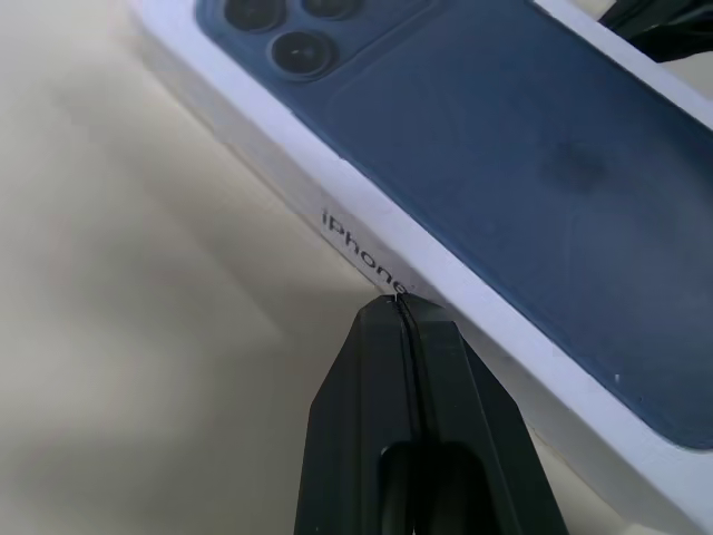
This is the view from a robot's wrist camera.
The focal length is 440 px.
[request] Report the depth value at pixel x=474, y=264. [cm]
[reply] 8.4 cm
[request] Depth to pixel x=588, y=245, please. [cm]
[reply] 9.1 cm
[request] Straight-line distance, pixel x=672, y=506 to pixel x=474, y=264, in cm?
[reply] 5.3 cm
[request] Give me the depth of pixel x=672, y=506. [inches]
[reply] 2.9 in
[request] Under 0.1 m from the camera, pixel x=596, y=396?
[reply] Yep
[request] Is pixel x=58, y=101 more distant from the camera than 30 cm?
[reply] Nope
